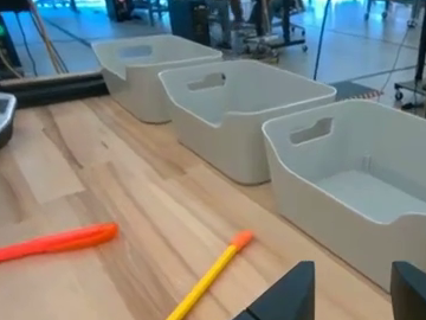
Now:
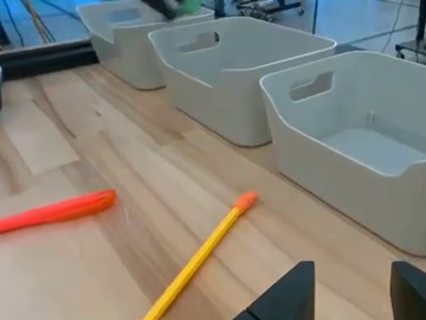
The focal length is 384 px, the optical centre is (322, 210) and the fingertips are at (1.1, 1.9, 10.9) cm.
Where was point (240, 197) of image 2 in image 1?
[238, 234]
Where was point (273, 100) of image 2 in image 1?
[274, 144]
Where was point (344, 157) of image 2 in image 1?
[340, 203]
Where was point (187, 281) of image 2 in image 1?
[183, 317]
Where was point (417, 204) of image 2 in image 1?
[405, 252]
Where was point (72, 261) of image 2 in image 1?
[72, 292]
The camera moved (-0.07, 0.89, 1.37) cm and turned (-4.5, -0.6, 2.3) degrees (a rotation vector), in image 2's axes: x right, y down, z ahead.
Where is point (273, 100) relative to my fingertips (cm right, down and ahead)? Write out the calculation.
Match in image 1: (274, 144)
Lens distortion: small, but there's too little parallax to triangulate reliably
Estimated depth ≈ 33.7 cm
Right of the camera = (x - centre x) × depth / focal length = (273 - 322) × 33.7 / 384 = -4.3 cm
Down from the camera = (y - centre y) × depth / focal length = (100 - 210) × 33.7 / 384 = -9.7 cm
From the fingertips = (right, down, depth) - fingertips = (-4.3, -9.7, 33.7) - (1.1, 1.9, 10.9) = (-5.4, -11.6, 22.8) cm
Is that point where the fingertips would close? no
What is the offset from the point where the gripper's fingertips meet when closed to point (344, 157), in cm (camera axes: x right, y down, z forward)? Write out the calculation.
Match in image 1: (340, 203)
Lens distortion: small
Without the rotation = (340, 203) rotated by (4.5, 0.6, -2.3) degrees = (343, 172)
Shift in y = 172 - 157 = 15 px
Pixels from centre = 172 - 210 = -38 px
Depth = (focal length × move down - pixels from centre × move ahead) / shift = (384 × 0.89 - (-38) × 1.37) / 15 = (341.76 - (-52.06)) / 15 = 393.82 / 15 = 26.3 cm
Right of the camera = (x - centre x) × depth / focal length = (344 - 322) × 26.3 / 384 = 1.5 cm
Down from the camera = (y - centre y) × depth / focal length = (157 - 210) × 26.3 / 384 = -3.6 cm
From the fingertips = (right, down, depth) - fingertips = (1.5, -3.6, 26.3) - (1.1, 1.9, 10.9) = (0.4, -5.5, 15.4) cm
Is that point where the fingertips would close? no
